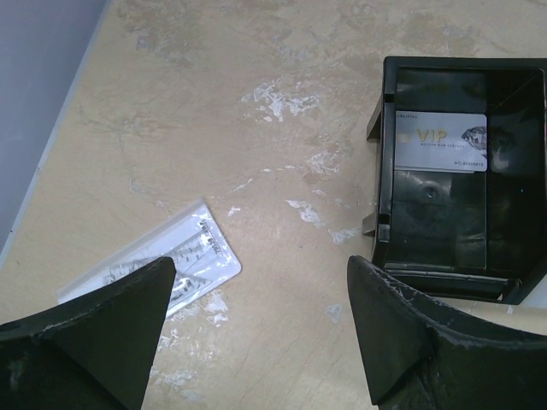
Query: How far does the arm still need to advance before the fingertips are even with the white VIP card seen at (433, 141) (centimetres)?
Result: 16.9 centimeters
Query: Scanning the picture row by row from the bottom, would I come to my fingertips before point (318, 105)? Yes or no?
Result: yes
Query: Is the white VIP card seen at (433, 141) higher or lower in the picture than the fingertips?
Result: higher
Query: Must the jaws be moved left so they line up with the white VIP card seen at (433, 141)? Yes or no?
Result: no
